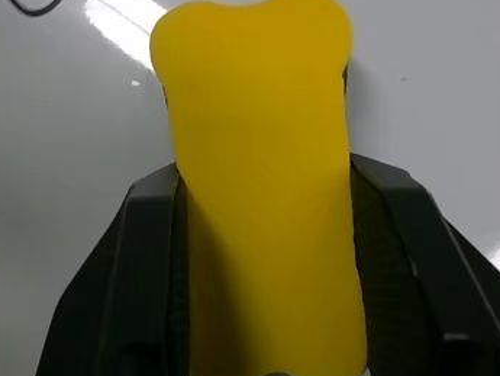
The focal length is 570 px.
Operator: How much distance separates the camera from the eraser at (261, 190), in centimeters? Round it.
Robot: About 9 cm.
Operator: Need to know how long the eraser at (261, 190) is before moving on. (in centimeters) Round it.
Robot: About 6 cm.
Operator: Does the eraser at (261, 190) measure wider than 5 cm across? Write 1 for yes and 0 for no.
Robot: 0
